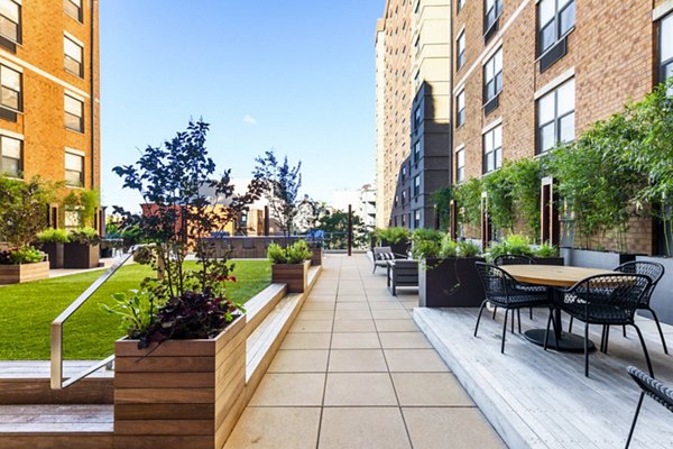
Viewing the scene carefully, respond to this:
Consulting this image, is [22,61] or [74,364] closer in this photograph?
[74,364]

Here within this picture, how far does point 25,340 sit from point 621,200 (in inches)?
293

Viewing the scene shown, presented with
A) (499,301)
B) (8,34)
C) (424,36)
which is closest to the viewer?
(499,301)

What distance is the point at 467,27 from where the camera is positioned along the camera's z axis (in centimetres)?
1242

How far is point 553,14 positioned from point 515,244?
5869 mm

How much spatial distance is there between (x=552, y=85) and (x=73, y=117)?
54.8 feet

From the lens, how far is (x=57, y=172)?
12.9 meters

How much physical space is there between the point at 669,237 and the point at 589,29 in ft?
13.6

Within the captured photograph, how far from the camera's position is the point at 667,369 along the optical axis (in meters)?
2.78

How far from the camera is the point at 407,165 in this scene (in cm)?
2369

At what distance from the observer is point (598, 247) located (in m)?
5.71

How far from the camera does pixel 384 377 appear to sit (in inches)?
121

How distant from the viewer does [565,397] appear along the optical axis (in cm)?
235

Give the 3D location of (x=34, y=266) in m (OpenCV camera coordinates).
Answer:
(-6.39, 0.89, 7.26)

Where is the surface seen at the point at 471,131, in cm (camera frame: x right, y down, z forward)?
(473, -324, 1201)

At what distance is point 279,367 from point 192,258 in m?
9.35

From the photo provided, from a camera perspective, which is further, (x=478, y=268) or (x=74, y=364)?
(x=478, y=268)

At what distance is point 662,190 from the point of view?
3.71m

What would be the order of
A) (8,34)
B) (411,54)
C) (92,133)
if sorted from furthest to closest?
(411,54), (92,133), (8,34)

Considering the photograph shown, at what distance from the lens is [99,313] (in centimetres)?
430

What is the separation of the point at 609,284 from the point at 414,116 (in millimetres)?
18848

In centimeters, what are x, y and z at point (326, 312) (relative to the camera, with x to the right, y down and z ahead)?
(-15, 138, 536)

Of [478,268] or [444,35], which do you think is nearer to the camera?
[478,268]
